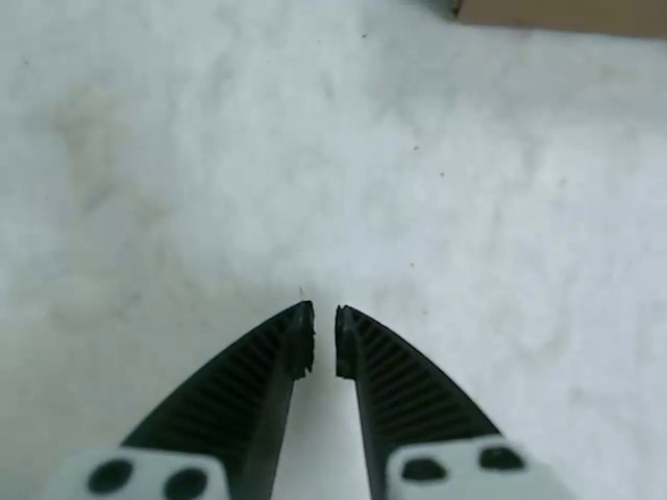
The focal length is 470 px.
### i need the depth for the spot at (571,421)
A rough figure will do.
6 inches

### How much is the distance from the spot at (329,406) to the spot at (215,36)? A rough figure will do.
5 inches

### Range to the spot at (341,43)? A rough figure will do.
7 inches

